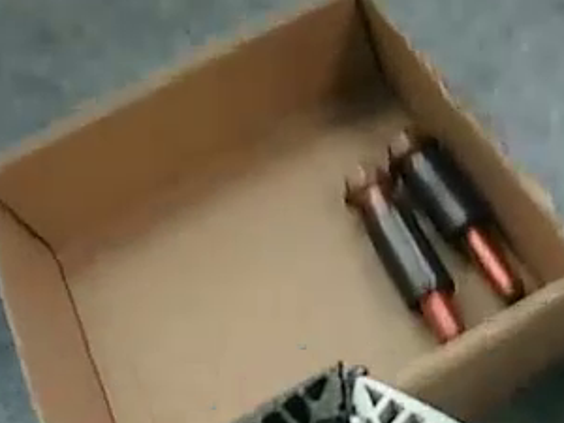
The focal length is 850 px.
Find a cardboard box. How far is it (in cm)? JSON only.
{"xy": [185, 264], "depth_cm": 31.5}
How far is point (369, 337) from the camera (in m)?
0.284
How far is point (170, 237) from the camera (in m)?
0.322
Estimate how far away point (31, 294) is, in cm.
28.1
